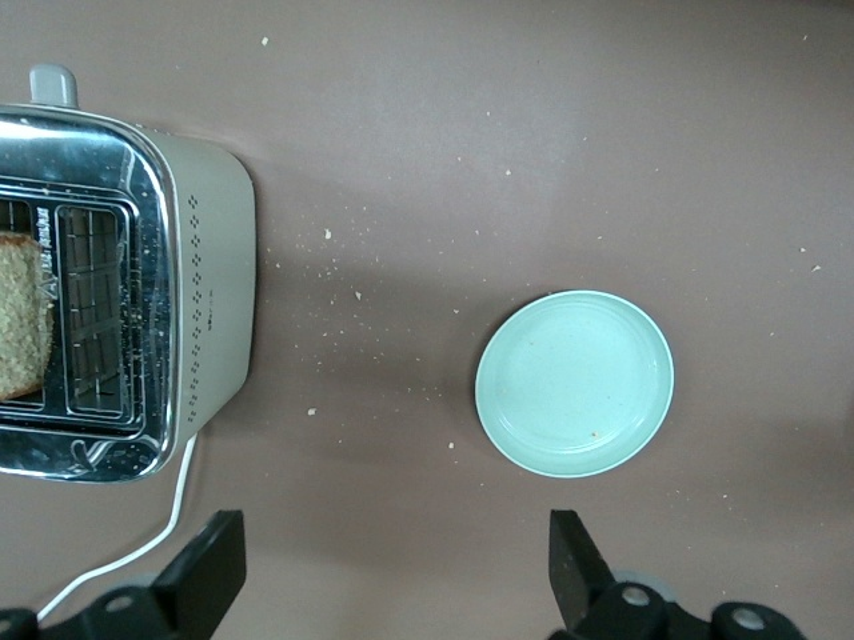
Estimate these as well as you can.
Carrying the toaster to the mint-green plate near [574, 386] means a horizontal move to the right in the frame.
The answer for where the mint-green plate near [574, 386] is vertically in the image relative to the toaster is down.
The bread slice is placed, relative to the mint-green plate near [574, 386], to the left in this shot.
toward the toaster, the camera-relative depth direction for the mint-green plate near [574, 386]: closer
